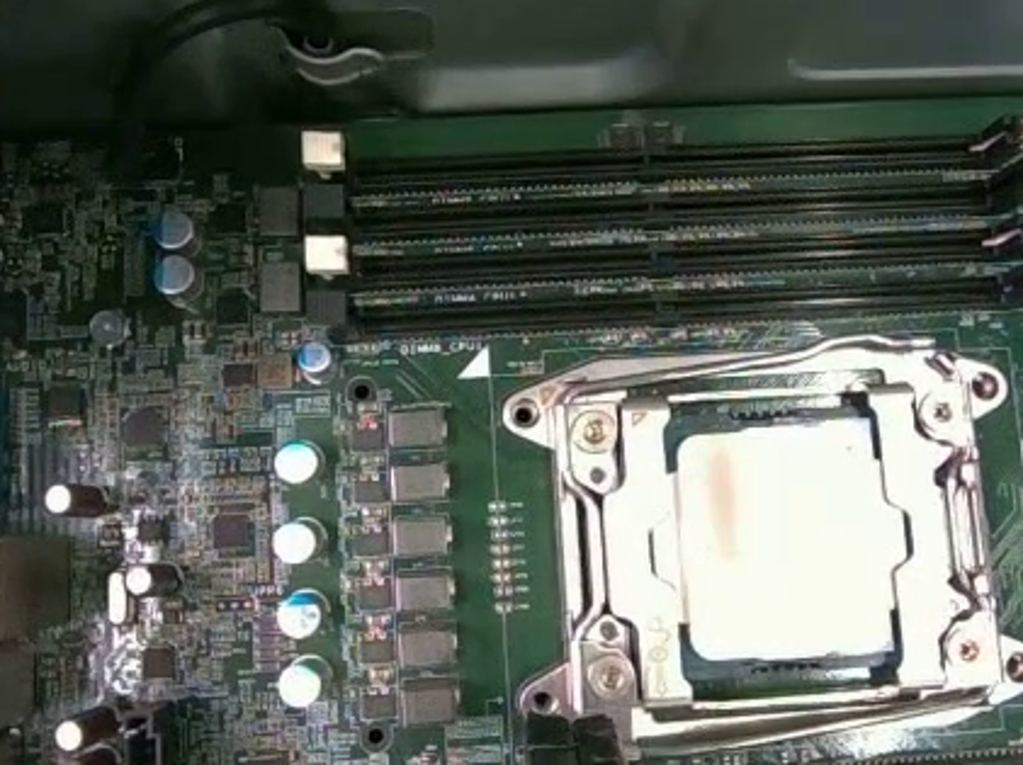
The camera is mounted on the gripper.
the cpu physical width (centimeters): 4.4
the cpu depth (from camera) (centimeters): 18.2
